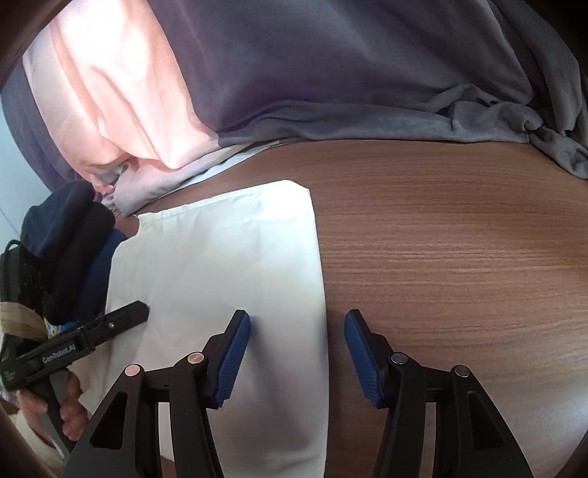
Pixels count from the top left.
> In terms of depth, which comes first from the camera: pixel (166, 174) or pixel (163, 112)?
pixel (163, 112)
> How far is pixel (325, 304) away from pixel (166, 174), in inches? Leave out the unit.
15.2
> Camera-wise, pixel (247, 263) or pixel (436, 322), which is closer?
pixel (436, 322)
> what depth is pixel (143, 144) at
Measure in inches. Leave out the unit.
12.6
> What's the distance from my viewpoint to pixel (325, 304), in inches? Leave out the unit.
5.3
